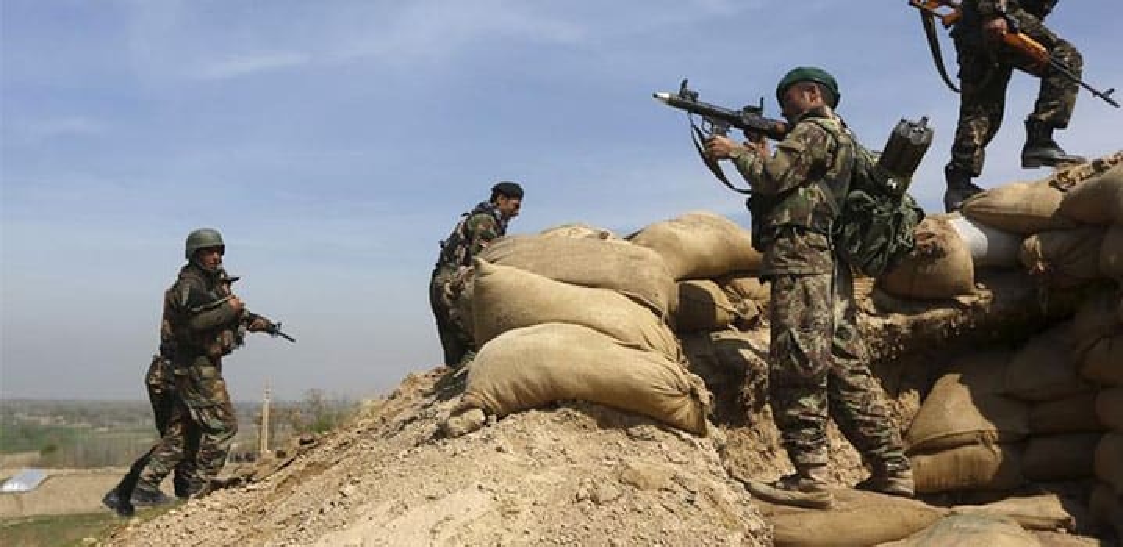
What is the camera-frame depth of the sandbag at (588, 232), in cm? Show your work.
Opposite edges: (541, 232), (623, 238)
Physical size parallel to the image plane ~ 35.4 cm
Size in pixels = sqrt((623 - 541)**2 + (238 - 232)**2) = 82 px
Focal length ~ 1150 px
Depth = focal length * physical size / size in pixels = 1150 * 35.4 / 82 = 496.5 cm
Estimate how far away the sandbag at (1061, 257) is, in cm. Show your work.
Opposite edges: (1019, 257), (1099, 257)
Physical size parallel to the image plane ~ 33.3 cm
Size in pixels = 1099 - 1019 = 80 px
Depth = focal length * physical size / size in pixels = 1150 * 33.3 / 80 = 478.7 cm
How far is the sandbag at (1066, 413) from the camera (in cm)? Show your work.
Opposite edges: (1028, 424), (1096, 411)
Physical size parallel to the image plane ~ 27.8 cm
Size in pixels = sqrt((1096 - 1028)**2 + (424 - 411)**2) = 69 px
Depth = focal length * physical size / size in pixels = 1150 * 27.8 / 69 = 463.3 cm
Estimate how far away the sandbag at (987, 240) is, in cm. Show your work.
Opposite edges: (947, 221), (1018, 249)
Physical size parallel to the image plane ~ 33.5 cm
Size in pixels = sqrt((1018 - 947)**2 + (249 - 221)**2) = 76 px
Depth = focal length * physical size / size in pixels = 1150 * 33.5 / 76 = 506.9 cm
